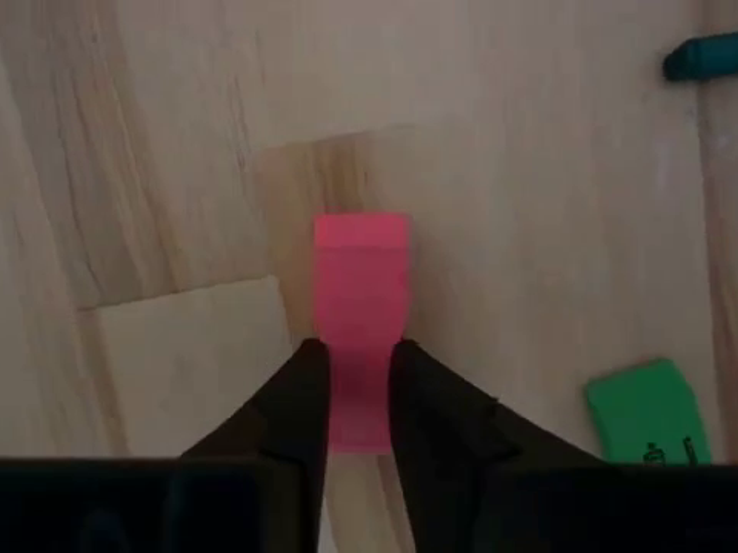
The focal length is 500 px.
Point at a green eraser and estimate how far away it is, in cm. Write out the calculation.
Position in the image: (644, 410)
Edges: (597, 433), (697, 406)
Apparent span = √((697 - 597)² + (433 - 406)²) = 104 px
Actual span ≈ 2.2 cm
Distance from the camera = focal length · actual span / apparent span = 500 · 2.2 / 104 = 10.6 cm
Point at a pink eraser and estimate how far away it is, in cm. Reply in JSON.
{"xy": [360, 292], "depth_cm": 9.6}
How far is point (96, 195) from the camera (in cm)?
10.6
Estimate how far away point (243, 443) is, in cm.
6.3
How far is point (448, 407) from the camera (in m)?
0.072
